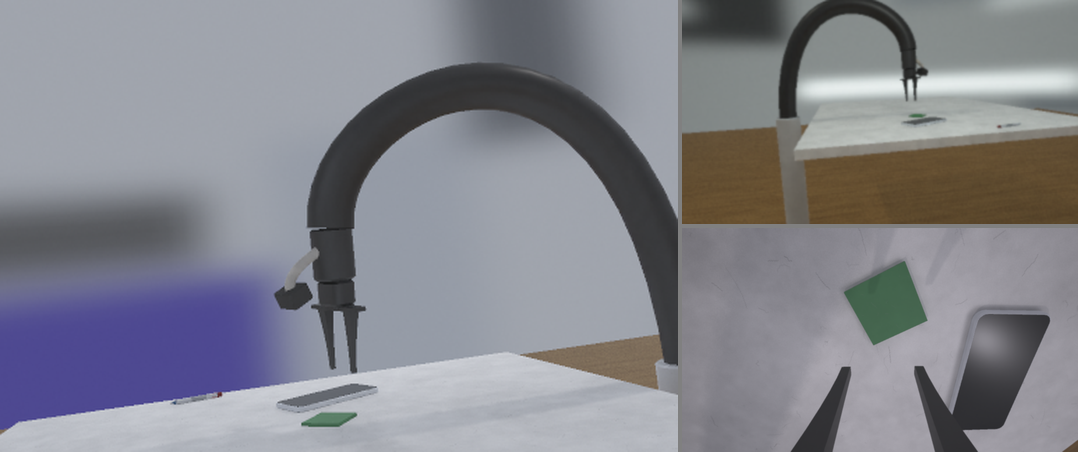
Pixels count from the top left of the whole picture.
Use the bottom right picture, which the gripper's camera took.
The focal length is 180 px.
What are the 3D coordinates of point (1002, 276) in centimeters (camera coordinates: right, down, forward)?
(10.6, -5.5, 15.9)

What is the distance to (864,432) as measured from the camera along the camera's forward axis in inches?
9.08

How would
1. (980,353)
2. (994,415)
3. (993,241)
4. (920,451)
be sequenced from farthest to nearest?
(920,451), (994,415), (980,353), (993,241)

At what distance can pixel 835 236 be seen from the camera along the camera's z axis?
0.139 m

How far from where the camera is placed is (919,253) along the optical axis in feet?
0.483

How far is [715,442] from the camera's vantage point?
0.222 m

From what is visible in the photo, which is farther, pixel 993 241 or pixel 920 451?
pixel 920 451

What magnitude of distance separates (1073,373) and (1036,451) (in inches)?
5.46

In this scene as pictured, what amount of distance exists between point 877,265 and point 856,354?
0.086m

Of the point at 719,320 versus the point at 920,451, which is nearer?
the point at 719,320

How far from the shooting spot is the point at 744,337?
0.551 feet

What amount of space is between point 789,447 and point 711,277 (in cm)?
20.8

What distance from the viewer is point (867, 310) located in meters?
0.160

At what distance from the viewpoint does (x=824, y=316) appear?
164 millimetres

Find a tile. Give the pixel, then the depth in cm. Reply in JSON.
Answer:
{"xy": [887, 303], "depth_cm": 15.8}

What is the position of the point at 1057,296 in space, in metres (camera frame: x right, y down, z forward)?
(0.164, -0.040, 0.170)

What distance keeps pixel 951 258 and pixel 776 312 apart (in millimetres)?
156

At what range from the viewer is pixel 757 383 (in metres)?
0.190

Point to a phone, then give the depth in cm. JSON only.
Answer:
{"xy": [995, 365], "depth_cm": 18.9}
